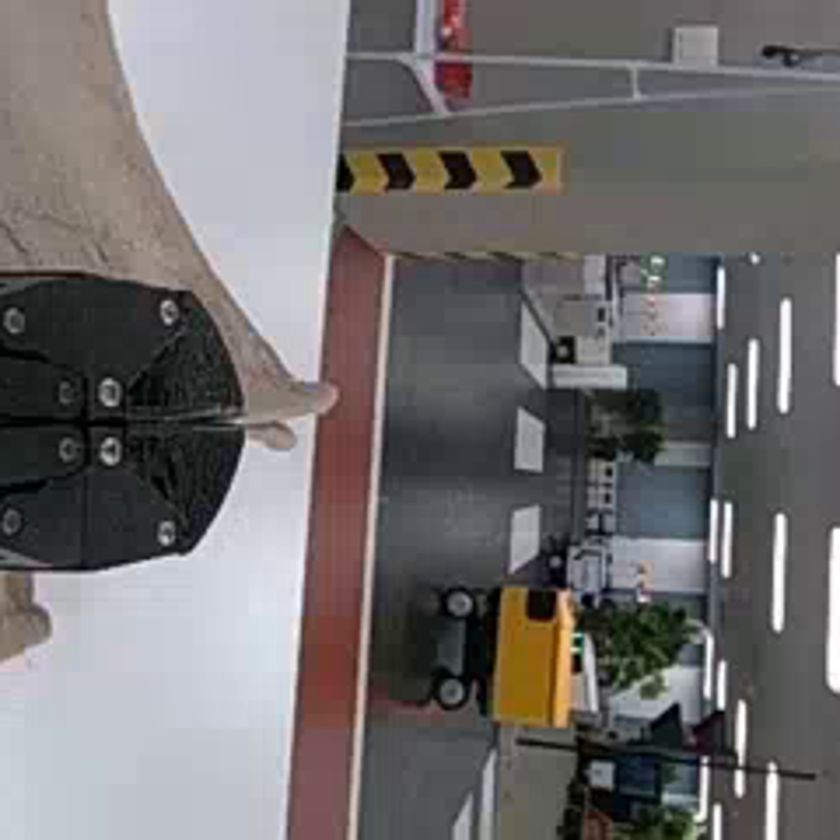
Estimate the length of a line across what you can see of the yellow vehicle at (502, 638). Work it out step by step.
True size: about 70.4 cm
Opposite edges: (502, 589), (502, 722)
Size in the image = 722 - 589 = 133 px
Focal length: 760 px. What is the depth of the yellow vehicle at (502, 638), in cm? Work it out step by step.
Distance = focal length * true size / size in the image = 760 * 70.4 / 133 = 402.3 cm
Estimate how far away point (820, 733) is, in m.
6.444
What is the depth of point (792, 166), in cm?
204.4
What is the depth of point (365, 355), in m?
3.194
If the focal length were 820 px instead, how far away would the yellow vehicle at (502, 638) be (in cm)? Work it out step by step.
Distance = focal length * true size / size in the image = 820 * 70.4 / 133 = 434.0 cm
